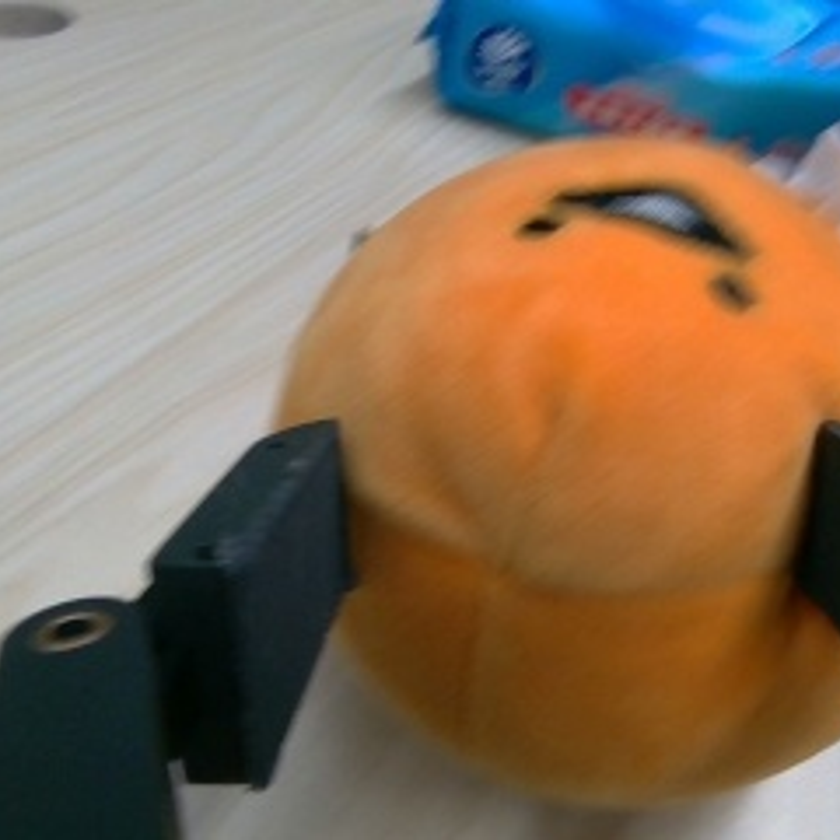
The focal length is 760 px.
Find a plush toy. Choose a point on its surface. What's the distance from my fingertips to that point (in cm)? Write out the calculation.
Where the fingertips would meet: at (575, 471), depth ≈ 11.4 cm
Plush toy: at (628, 474), depth ≈ 7.9 cm
Forward = object depth - fingertip depth = 7.9 - 11.4 = -3.5 cm
Right of the fingertips ≈ 0.3 cm
Down from the fingertips ≈ -0.2 cm
Distance = √(forward² + right² + down²) = √((-3.5)² + 0.3² + (-0.2)²) = 3.5 cm
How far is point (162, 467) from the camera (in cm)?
19.1
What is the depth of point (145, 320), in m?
0.228
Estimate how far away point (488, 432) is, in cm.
8.1
